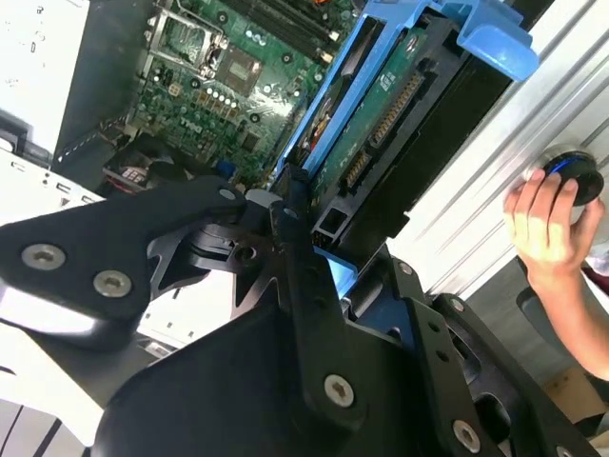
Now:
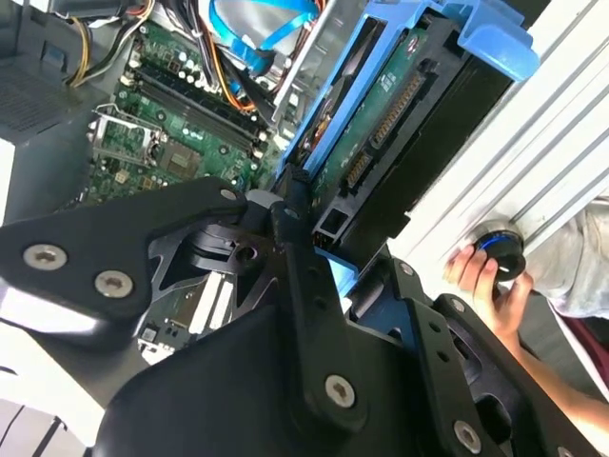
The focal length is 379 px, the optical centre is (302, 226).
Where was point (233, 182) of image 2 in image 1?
[296, 93]
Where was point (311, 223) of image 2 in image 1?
moved
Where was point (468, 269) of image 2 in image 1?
[540, 195]
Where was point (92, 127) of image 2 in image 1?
[151, 23]
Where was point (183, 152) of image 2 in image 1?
[243, 61]
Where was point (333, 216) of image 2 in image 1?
moved
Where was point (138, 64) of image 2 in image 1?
out of view
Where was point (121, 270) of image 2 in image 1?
on the gripper
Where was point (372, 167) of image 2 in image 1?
moved
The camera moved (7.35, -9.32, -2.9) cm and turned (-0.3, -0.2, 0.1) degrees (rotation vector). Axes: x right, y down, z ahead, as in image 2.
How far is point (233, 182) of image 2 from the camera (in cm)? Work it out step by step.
In image 1: (296, 93)
Lens distortion: small
With the camera's turn undone = (296, 93) rotated by (0.3, 0.2, -0.1) degrees = (297, 91)
Disparity in y = 91 - 182 = -91 px
Pixels from centre = 91 - 226 = -135 px
Depth = (focal length × move down - pixels from centre × move ahead) / disparity = (379 × (-9.32) - (-135) × (-2.9)) / (-91) = (-3532.28 - 391.5) / (-91) = -3923.78 / (-91) = 43.1 cm
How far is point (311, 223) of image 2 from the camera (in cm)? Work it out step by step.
In image 1: it moved, so can't triangulate
Depth by eye ≈ 12.7 cm
